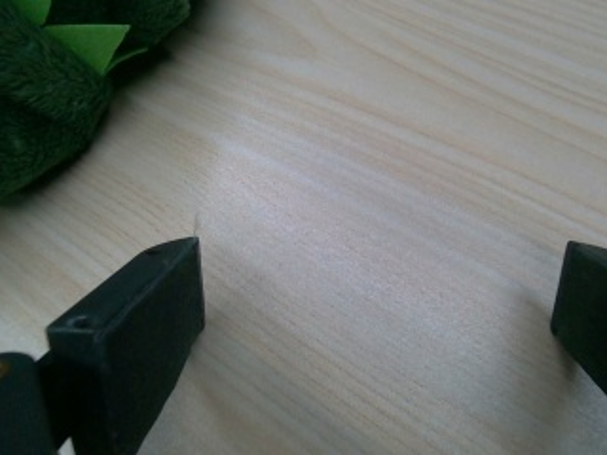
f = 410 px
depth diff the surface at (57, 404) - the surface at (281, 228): -58 mm
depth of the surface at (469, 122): 127 mm
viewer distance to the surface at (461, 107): 131 mm
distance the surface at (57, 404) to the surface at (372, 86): 121 mm
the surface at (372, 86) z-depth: 137 mm
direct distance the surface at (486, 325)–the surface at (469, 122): 65 mm
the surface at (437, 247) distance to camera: 108 mm
